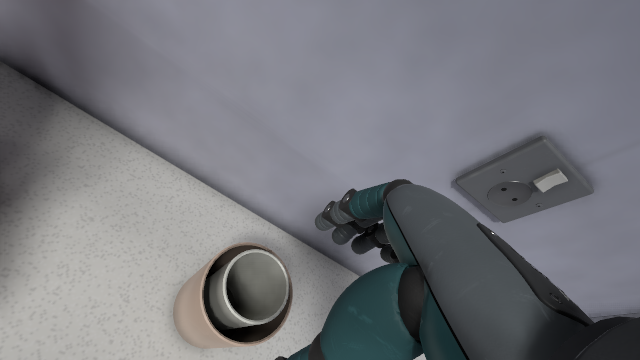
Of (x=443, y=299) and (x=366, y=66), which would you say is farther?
(x=366, y=66)

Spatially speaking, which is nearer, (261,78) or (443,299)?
(443,299)

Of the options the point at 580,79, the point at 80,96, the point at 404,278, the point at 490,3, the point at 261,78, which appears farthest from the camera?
the point at 80,96

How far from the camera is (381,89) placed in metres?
0.26

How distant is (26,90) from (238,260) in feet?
1.06

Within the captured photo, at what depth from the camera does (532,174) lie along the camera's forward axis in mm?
277

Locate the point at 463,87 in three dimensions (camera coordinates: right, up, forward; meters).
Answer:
(0.117, 0.076, 0.244)

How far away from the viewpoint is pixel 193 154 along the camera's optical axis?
0.39m

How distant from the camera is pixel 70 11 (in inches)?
10.99

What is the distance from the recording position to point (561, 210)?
31.3cm

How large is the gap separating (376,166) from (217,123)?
0.19 metres

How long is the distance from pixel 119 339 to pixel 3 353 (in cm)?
8.2

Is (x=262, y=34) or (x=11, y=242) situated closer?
(x=262, y=34)

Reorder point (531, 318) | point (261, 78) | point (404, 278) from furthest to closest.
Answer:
point (261, 78)
point (404, 278)
point (531, 318)

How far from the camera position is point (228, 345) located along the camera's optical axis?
0.27 metres

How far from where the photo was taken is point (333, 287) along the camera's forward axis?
1.573 ft

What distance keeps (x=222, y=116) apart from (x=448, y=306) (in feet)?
1.01

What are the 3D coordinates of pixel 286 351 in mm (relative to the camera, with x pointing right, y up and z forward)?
(-44, -225, 391)

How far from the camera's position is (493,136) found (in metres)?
0.27

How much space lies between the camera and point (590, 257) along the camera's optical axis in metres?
0.35

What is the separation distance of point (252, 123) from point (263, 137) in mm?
20

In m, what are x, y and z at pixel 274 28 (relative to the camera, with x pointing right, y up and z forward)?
(-0.037, 0.125, 0.245)

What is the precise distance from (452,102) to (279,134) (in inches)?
6.91
